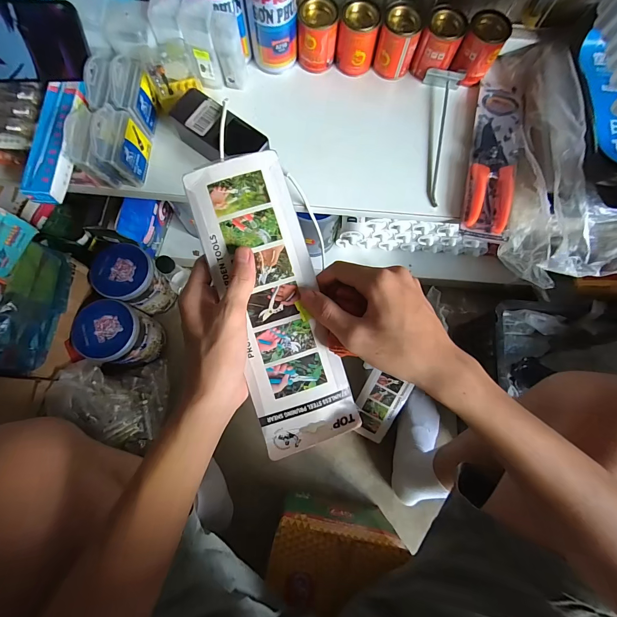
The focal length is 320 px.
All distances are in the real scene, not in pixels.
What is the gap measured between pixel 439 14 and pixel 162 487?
0.636m

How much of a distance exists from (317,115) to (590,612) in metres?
0.668

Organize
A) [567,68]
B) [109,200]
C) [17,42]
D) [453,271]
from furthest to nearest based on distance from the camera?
[453,271], [109,200], [567,68], [17,42]

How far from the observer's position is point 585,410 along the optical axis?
284 mm

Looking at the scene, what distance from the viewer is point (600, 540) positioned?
221 mm

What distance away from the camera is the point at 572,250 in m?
0.433

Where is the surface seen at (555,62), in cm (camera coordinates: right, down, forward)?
(35.0, -34.8, 45.1)

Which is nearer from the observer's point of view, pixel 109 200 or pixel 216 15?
pixel 216 15

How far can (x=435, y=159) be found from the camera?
0.456m

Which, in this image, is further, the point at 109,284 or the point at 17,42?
the point at 109,284

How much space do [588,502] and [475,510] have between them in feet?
0.506

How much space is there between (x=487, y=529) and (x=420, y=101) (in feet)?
1.875

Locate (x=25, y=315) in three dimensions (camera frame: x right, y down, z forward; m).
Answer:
(-0.438, 0.011, 0.494)

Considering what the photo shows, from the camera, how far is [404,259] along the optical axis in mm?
746

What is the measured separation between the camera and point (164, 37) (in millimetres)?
404

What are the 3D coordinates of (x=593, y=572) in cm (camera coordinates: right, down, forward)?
(21.2, 19.7, 23.7)

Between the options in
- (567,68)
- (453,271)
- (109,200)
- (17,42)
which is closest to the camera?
(17,42)

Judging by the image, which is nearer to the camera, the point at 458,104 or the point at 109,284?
the point at 458,104

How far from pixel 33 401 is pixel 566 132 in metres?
0.872

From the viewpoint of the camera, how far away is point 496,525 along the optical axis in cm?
31.7

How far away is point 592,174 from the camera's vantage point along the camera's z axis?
406 mm

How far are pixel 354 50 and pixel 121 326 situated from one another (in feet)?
1.936

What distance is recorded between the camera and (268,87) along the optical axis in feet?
1.633
